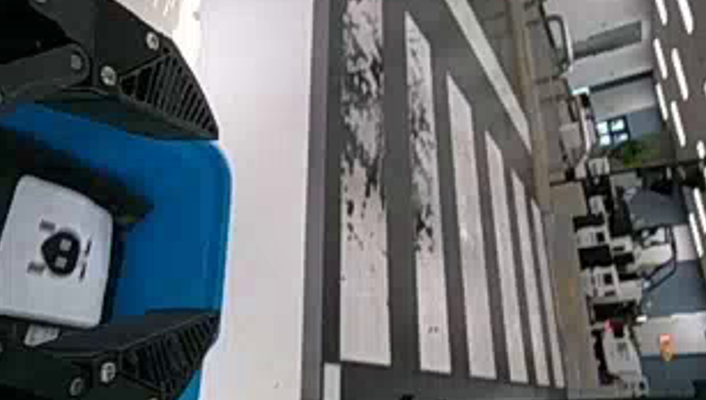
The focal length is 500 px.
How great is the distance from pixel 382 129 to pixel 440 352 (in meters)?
1.227

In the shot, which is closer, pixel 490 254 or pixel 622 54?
pixel 490 254

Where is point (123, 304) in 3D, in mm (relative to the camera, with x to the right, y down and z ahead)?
(-133, 61, 293)

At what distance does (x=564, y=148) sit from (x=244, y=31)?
24.499 ft

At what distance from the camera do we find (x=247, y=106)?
0.462 metres

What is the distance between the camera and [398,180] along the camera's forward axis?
8.660 ft

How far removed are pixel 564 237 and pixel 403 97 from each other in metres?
4.443

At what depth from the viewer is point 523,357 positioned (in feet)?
13.269

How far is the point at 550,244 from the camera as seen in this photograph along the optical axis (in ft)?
20.354

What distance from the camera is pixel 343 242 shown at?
2038 mm

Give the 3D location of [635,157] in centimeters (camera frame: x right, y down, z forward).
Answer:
(413.7, -62.4, 707.4)

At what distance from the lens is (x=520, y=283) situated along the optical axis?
4508mm

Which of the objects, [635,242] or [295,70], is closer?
[295,70]

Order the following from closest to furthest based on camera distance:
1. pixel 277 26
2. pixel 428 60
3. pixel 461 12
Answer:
pixel 277 26 → pixel 428 60 → pixel 461 12

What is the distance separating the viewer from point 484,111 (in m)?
4.574

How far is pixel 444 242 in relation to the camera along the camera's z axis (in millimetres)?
3035

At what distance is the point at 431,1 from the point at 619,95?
4.755m
